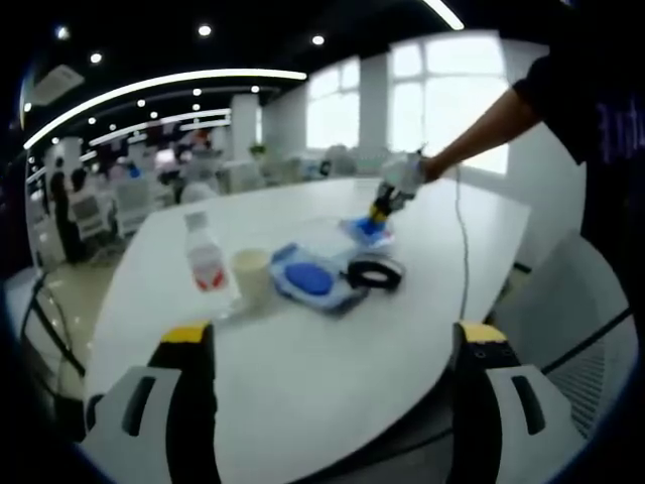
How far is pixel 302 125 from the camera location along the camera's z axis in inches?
169.07

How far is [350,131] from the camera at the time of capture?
10.821 ft

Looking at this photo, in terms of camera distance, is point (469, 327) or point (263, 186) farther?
point (263, 186)

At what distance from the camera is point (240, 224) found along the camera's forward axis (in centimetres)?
67.1

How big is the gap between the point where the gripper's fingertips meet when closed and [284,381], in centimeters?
15.8

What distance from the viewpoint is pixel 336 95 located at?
10.771 ft

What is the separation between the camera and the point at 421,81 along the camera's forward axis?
2003mm

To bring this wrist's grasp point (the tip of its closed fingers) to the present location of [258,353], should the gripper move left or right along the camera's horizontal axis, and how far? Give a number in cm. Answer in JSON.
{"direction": "left", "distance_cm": 9.4}

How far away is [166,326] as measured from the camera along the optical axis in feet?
0.834

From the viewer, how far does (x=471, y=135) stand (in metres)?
0.293

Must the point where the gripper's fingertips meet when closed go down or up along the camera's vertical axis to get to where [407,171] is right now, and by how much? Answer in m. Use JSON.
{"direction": "up", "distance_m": 0.164}

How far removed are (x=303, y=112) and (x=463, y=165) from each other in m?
3.584

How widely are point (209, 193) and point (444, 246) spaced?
2447mm

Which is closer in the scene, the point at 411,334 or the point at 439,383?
the point at 439,383

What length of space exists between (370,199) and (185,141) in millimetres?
5265

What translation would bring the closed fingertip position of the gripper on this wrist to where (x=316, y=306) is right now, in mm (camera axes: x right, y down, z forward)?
(-19, 59, 203)

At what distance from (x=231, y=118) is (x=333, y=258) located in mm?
5523

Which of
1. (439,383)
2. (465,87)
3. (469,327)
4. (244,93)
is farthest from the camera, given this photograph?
(244,93)

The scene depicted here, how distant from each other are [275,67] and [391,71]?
261.7cm

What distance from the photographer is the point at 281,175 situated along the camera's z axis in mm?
3105

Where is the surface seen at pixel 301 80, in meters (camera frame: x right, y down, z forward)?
(-0.662, -3.585, 3.931)

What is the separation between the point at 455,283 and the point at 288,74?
184.17 inches

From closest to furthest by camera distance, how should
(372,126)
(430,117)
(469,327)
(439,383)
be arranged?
(469,327) → (439,383) → (430,117) → (372,126)

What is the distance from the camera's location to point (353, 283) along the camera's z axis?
14.85 inches

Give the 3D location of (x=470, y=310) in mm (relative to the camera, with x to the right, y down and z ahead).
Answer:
(251, 132, 309)

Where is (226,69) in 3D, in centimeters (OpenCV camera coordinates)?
(-191.2, -306.5, 266.3)

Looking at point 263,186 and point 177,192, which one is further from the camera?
point 263,186
